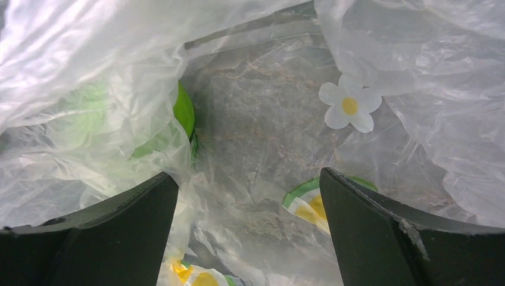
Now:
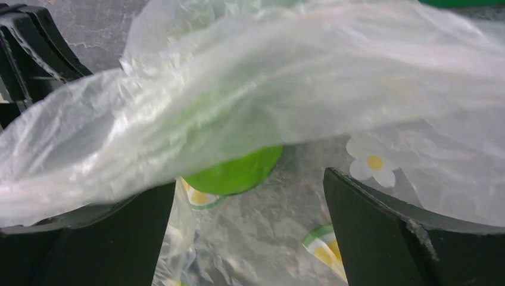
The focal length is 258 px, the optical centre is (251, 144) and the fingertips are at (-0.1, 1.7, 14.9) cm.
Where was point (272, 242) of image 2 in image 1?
[252, 208]
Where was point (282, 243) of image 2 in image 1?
[262, 207]
